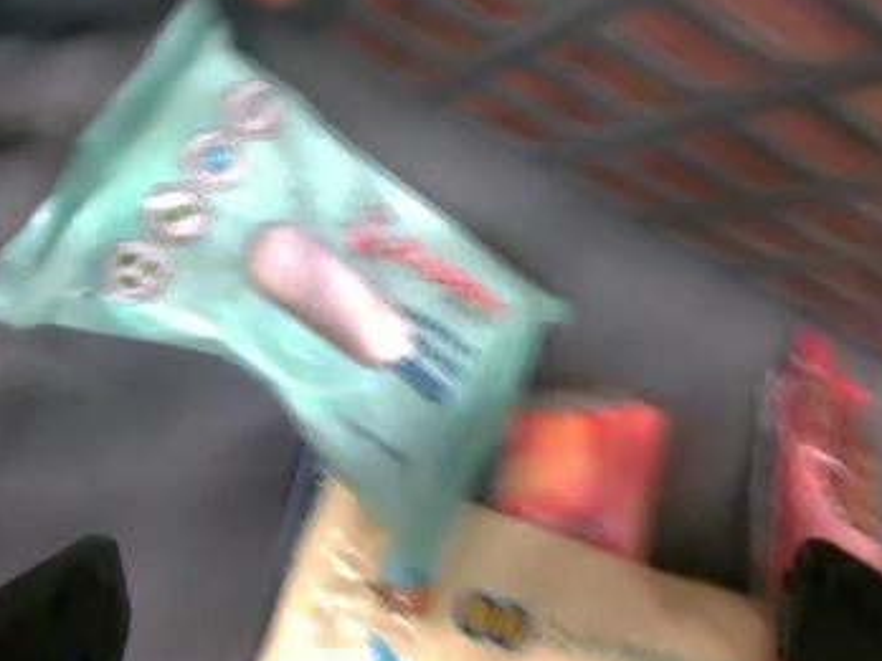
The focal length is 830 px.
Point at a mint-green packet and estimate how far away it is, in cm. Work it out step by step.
Location: (267, 295)
Edges: (80, 142), (503, 426)
Size in pixels = sqrt((503 - 80)^2 + (426 - 142)^2) = 509 px
Real size ≈ 12.2 cm
Distance from the camera = focal length * real size / size in pixels = 830 * 12.2 / 509 = 19.9 cm
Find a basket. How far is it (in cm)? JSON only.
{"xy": [771, 16], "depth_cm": 13.9}
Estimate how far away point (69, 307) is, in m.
0.182
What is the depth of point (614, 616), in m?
0.224
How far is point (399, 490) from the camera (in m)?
0.202
